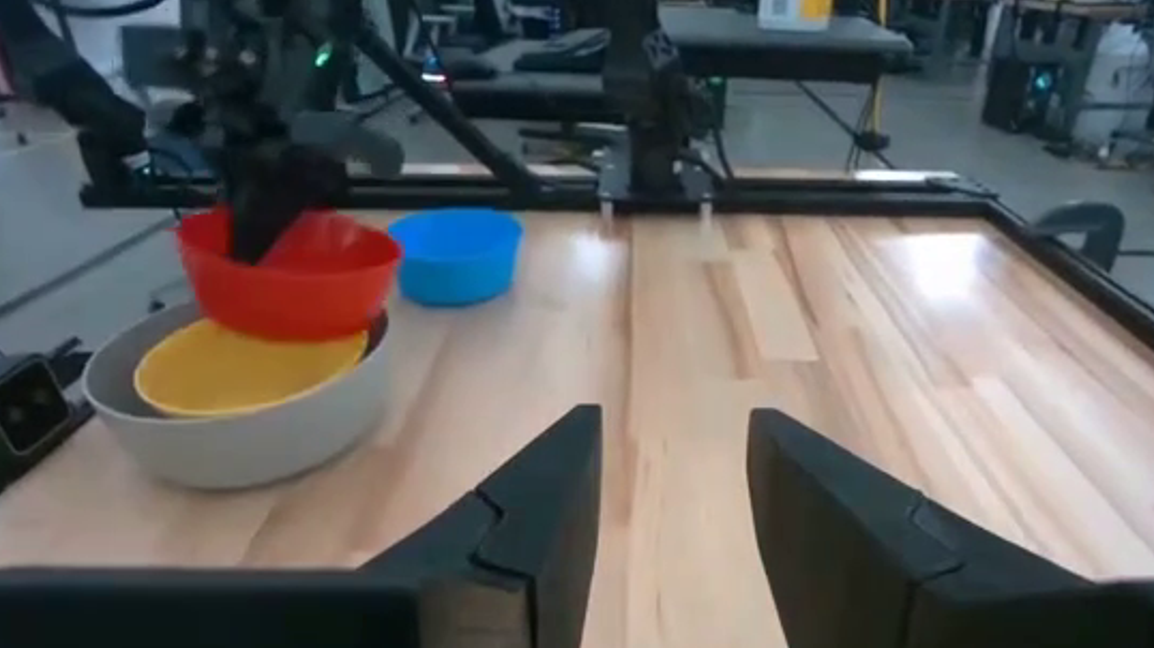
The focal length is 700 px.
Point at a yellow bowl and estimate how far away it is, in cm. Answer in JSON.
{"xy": [215, 372], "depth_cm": 38.1}
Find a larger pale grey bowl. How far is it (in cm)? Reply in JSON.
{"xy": [245, 449], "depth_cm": 33.6}
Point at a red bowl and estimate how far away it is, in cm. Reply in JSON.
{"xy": [307, 297], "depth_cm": 36.4}
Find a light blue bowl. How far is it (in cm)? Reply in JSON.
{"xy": [464, 232], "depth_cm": 62.4}
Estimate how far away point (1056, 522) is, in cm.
35.4
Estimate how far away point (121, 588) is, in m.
0.04
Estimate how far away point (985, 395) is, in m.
0.45
